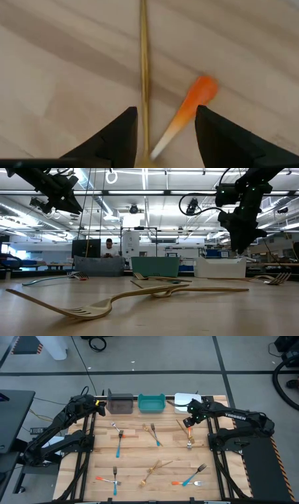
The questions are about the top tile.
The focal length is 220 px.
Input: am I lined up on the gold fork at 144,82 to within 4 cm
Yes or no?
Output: yes
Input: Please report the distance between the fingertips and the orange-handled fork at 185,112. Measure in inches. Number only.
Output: 3.6
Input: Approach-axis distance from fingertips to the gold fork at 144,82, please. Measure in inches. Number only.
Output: 3.5
